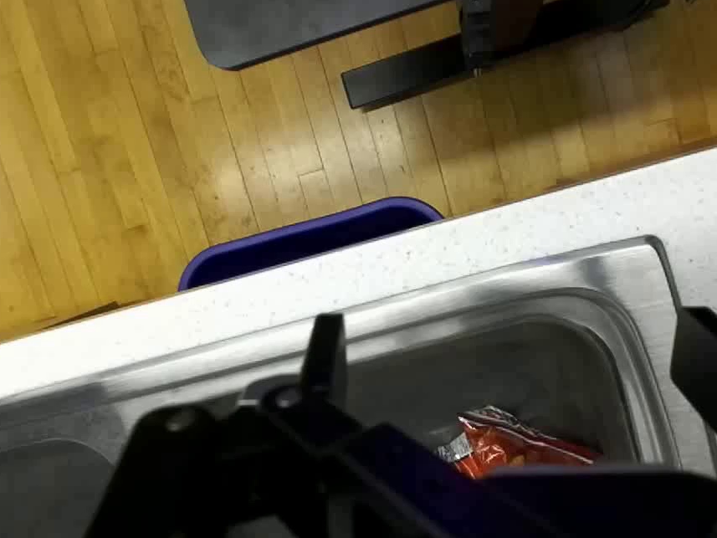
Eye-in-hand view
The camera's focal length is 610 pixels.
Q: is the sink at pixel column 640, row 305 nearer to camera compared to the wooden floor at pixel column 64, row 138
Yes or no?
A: yes
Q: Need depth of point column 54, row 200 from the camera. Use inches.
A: 55.8 in
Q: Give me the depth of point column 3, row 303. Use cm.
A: 147.6 cm
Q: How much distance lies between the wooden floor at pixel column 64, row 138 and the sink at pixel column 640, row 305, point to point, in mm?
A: 1336 mm
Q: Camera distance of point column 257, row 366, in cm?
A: 45.1 cm
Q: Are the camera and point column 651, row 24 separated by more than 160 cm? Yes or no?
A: no
